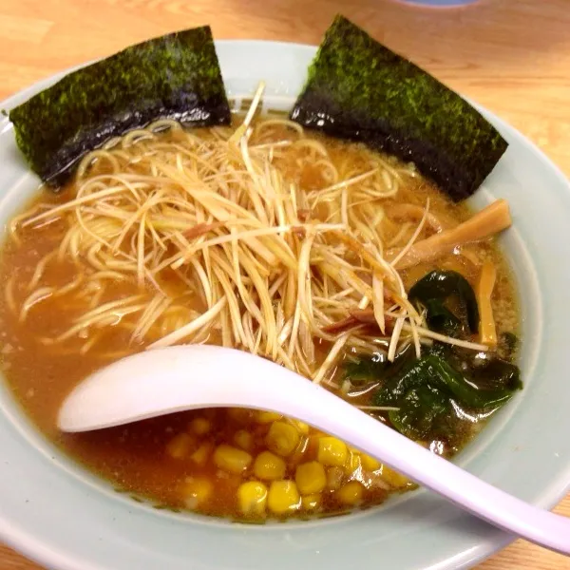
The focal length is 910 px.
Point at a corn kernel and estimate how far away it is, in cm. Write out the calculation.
Location: (232, 459)
Edge pixels: (214, 453), (249, 464)
Size in the image = √((249 - 214)² + (464 - 453)²) = 37 px
Actual size ≈ 1.0 cm
Depth = focal length · actual size / size in the image = 910 · 1.0 / 37 = 24.6 cm
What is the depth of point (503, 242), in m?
0.305
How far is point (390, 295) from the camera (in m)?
0.287
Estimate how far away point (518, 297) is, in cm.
29.2
